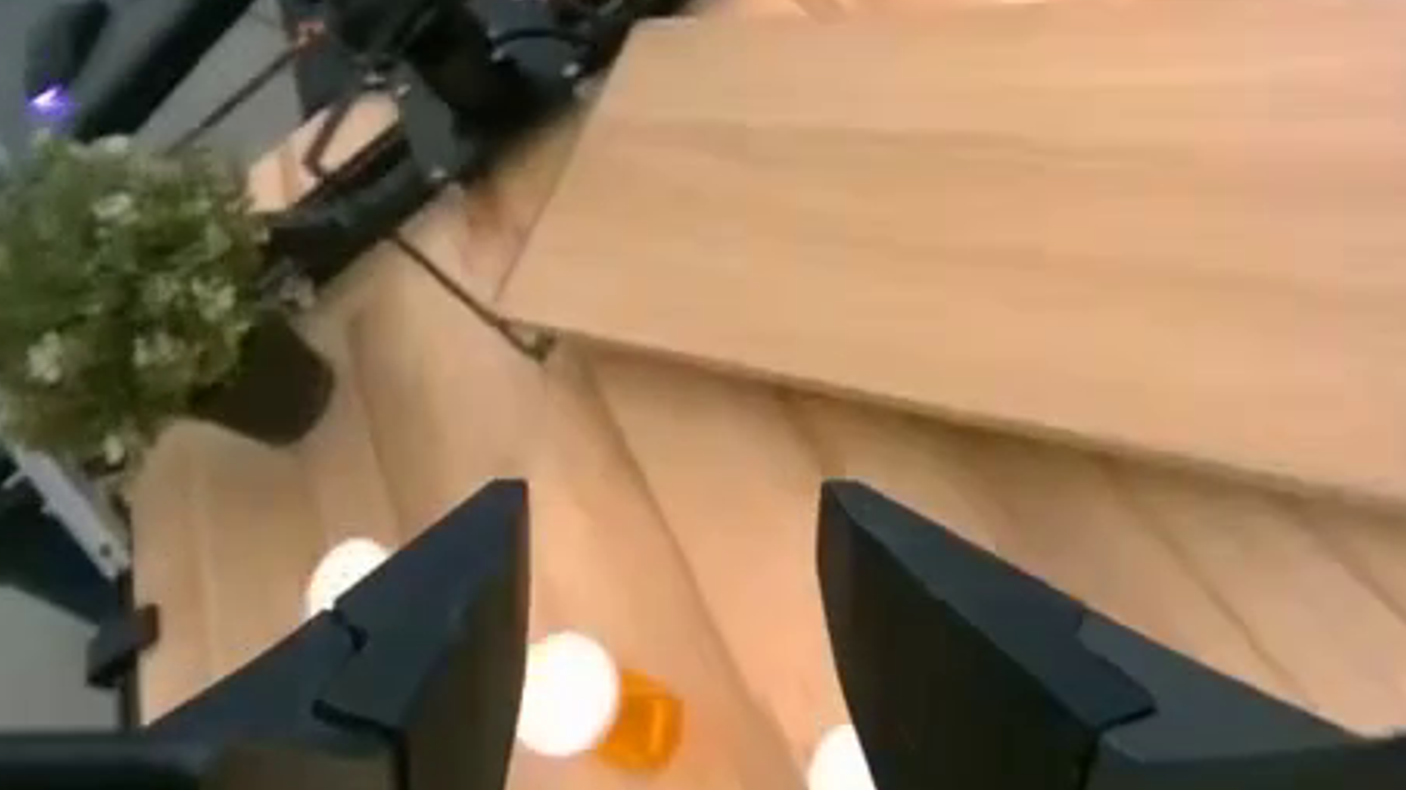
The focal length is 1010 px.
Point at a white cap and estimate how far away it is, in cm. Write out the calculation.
Location: (567, 723)
Opposite edges: (561, 758), (581, 635)
Apparent span = √((581 - 561)² + (758 - 635)²) = 125 px
Physical span ≈ 4.4 cm
Depth = focal length · physical span / apparent span = 1010 · 4.4 / 125 = 35.6 cm
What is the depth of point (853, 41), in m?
0.488
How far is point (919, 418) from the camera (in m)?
0.427
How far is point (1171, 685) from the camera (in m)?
0.063
